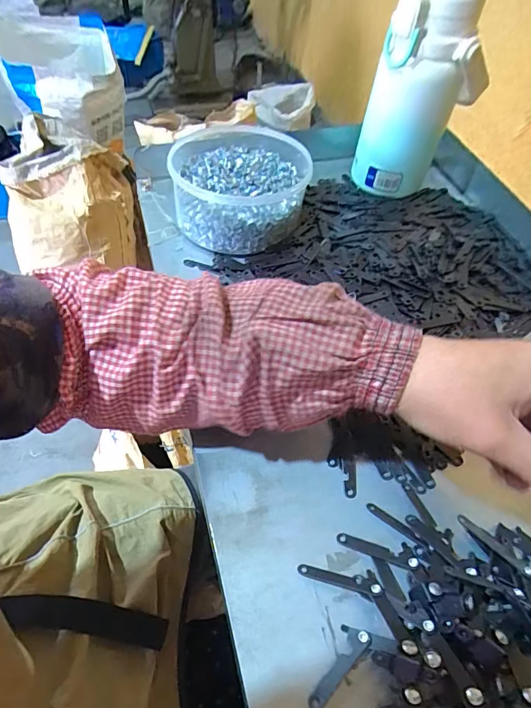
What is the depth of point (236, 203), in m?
0.449
